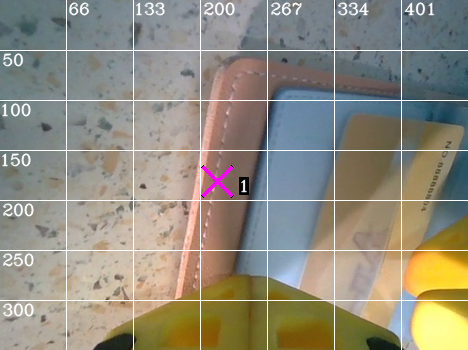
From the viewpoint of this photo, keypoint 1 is 0.08 m away.
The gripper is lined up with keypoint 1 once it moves 0.01 m left and 0.03 m up.
